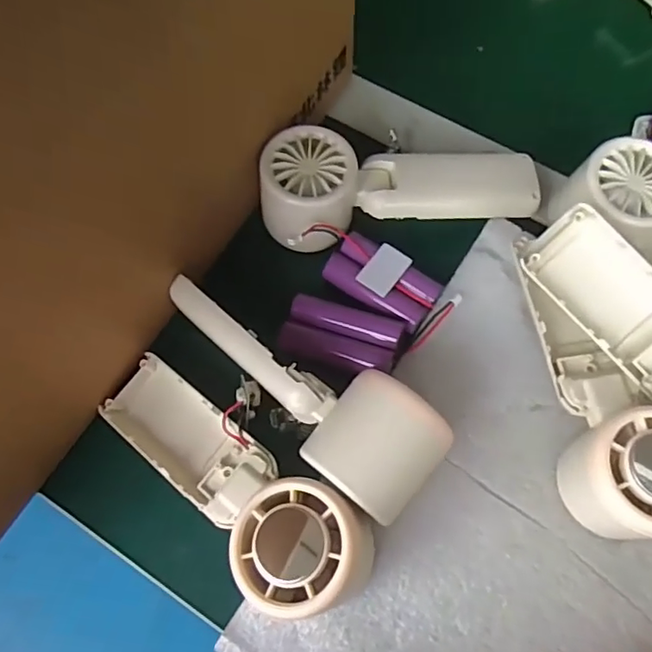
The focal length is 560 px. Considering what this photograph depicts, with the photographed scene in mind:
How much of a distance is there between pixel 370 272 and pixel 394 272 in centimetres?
1.4

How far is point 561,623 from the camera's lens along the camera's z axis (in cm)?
26.8

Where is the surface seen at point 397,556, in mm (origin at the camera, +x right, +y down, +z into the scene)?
(36, 115, 278)

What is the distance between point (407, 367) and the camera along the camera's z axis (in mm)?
316

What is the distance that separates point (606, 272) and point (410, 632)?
20.0 cm

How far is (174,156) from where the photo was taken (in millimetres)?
264

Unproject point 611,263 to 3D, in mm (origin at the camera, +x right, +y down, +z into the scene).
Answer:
(140, -31, 274)

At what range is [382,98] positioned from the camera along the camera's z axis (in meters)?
0.389

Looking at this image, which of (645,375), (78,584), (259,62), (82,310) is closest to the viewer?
(82,310)

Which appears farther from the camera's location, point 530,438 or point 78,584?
point 78,584

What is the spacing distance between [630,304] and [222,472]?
0.221 m

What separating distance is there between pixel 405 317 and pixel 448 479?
0.091 meters

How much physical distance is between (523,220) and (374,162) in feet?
0.318

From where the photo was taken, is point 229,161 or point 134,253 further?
point 229,161

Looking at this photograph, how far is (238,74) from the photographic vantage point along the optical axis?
0.291 m

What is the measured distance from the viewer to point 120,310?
27.1 centimetres

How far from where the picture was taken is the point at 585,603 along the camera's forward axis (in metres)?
0.272

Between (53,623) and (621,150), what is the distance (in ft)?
3.439

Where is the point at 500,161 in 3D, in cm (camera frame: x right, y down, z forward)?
(10.7, -10.0, 34.0)

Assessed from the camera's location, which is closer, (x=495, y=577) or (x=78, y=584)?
(x=495, y=577)

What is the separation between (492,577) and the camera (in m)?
0.276

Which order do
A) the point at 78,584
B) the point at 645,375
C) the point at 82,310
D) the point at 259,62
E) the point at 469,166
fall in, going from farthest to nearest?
the point at 78,584, the point at 469,166, the point at 259,62, the point at 645,375, the point at 82,310

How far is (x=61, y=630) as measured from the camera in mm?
924
